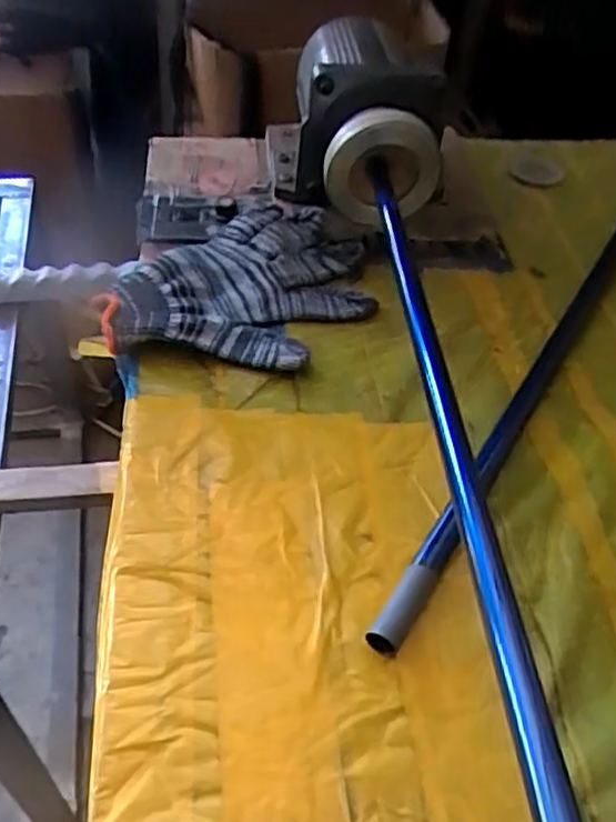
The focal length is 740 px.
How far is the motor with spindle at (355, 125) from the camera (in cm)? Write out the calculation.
Endpoints: (361, 17), (362, 226)
Physical size ≈ 15.0 cm
Apparent size = sqrt((362 - 361)^2 + (226 - 17)^2) = 209 px
Distance = focal length * physical size / apparent size = 740 * 15.0 / 209 = 53.1 cm
